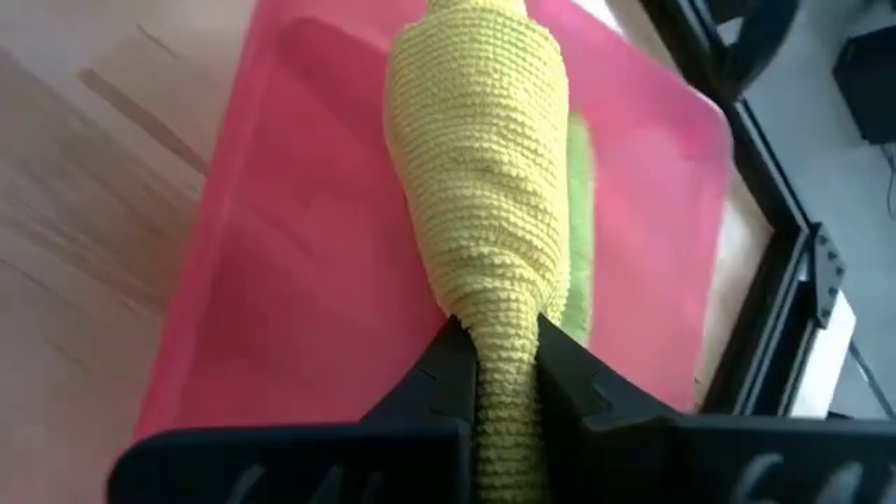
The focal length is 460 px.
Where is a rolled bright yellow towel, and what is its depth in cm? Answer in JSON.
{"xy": [482, 167], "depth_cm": 9.4}
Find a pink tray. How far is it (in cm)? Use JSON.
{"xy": [310, 210], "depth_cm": 17.1}
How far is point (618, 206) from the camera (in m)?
0.254
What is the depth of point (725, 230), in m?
0.313
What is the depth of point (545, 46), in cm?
10.6
